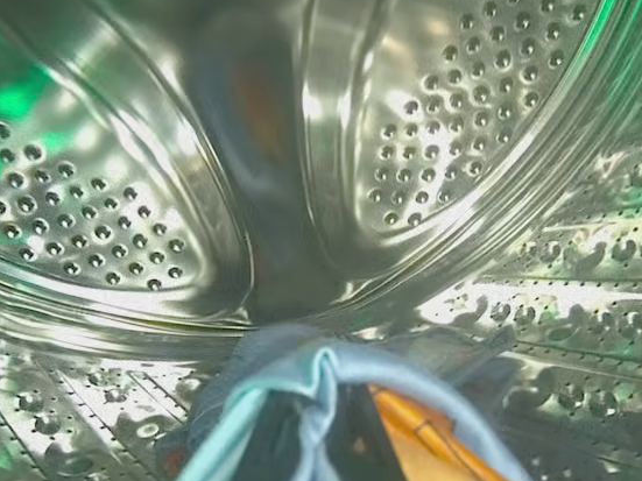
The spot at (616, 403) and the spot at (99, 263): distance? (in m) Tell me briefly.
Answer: The estimated distance from the spot at (99, 263) to the spot at (616, 403) is 0.320 m.
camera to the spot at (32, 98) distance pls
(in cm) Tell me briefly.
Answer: The camera is separated from the spot at (32, 98) by 31.7 cm.
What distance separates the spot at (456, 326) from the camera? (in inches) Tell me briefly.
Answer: Looking through the camera, the spot at (456, 326) is about 15.0 in away.
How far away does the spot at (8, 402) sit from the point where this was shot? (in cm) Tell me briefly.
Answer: The camera sees the spot at (8, 402) at a depth of 32.0 cm.
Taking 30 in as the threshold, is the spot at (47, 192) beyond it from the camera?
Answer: nope
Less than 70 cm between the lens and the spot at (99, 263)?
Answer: yep
